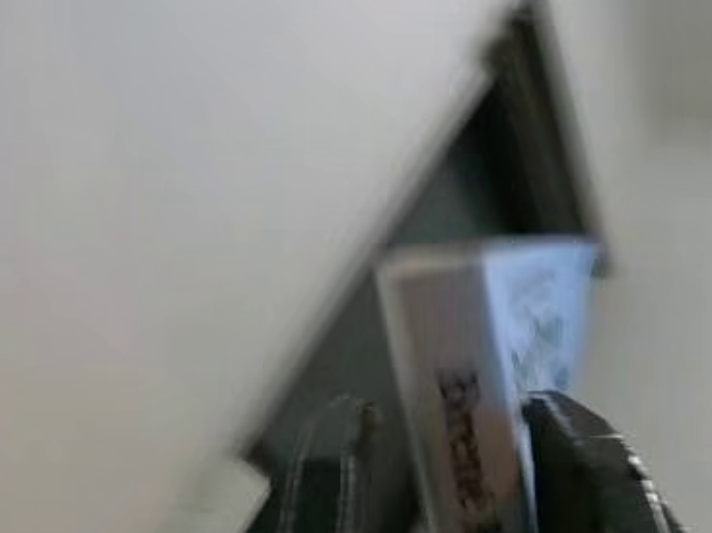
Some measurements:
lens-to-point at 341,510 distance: 3.1 in.
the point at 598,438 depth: 3.4 in.
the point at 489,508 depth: 3.5 in.
